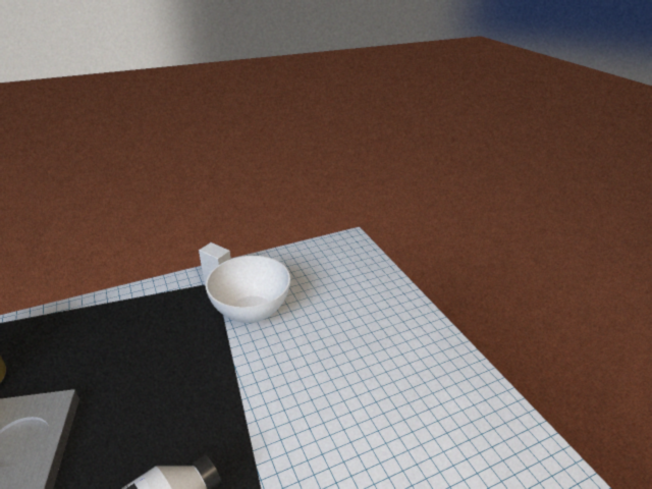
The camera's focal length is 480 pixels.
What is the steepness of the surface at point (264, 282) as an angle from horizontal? about 54°
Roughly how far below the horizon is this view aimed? about 34°
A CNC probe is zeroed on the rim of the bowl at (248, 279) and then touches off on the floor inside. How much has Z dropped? about 4.9 cm
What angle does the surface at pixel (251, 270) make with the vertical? about 23°
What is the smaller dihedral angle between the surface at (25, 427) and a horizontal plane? about 0°
